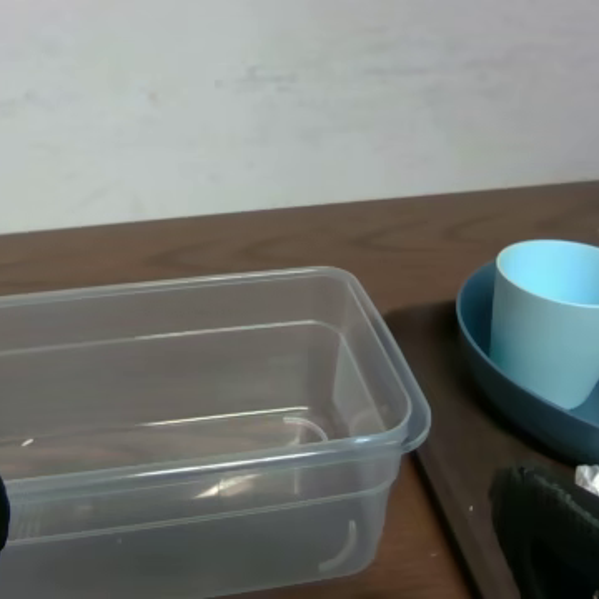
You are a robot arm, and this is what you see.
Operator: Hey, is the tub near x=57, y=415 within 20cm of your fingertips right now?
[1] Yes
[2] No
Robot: 2
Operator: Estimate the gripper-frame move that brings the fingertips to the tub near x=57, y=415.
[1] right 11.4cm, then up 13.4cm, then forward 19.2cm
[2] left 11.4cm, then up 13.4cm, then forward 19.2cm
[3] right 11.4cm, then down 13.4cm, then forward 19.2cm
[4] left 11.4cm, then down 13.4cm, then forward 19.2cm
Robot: 4
